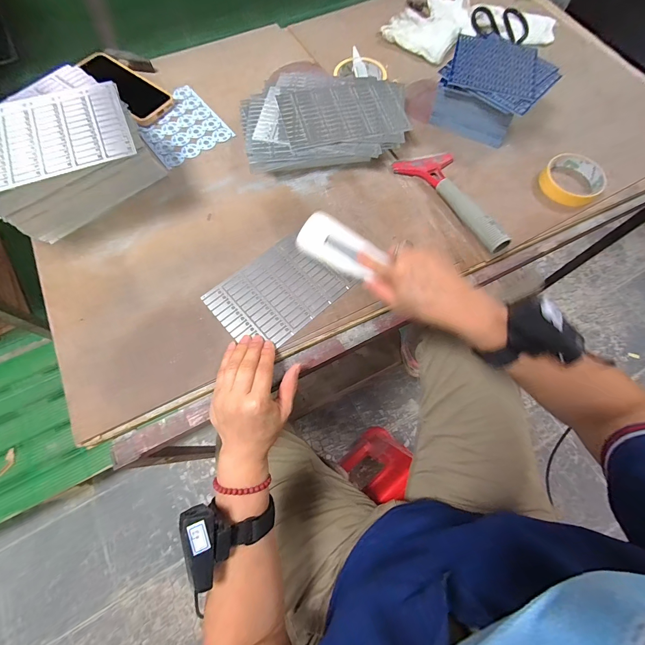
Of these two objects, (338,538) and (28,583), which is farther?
(28,583)

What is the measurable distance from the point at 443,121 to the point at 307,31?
36.6cm

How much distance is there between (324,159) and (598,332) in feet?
4.512

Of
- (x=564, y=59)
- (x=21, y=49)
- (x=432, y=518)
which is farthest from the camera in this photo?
(x=21, y=49)

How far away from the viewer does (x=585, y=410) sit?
0.316m

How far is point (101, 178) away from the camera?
41.3 cm

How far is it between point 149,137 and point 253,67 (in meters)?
0.261

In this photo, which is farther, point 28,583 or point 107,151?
point 28,583

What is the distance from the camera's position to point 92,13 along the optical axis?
0.717 meters

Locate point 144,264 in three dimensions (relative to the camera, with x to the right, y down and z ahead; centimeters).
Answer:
(-24.5, -8.1, 41.8)

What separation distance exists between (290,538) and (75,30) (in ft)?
3.768

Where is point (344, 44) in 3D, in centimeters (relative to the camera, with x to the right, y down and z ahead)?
(4.3, -54.5, 59.5)

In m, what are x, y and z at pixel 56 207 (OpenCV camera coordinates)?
(-0.356, -0.154, 0.406)

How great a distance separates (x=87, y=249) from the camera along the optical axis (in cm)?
42.2

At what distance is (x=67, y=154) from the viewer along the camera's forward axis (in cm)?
34.2

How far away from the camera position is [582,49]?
0.564 metres

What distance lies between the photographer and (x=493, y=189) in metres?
0.471

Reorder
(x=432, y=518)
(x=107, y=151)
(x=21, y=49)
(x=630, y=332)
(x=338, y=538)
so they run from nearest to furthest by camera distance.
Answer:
(x=107, y=151) → (x=432, y=518) → (x=338, y=538) → (x=21, y=49) → (x=630, y=332)

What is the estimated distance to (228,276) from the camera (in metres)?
0.414

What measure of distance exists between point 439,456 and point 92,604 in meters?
1.157

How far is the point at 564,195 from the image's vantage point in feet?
1.505

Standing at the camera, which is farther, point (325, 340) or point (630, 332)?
point (630, 332)

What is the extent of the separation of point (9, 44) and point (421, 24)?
0.855 metres
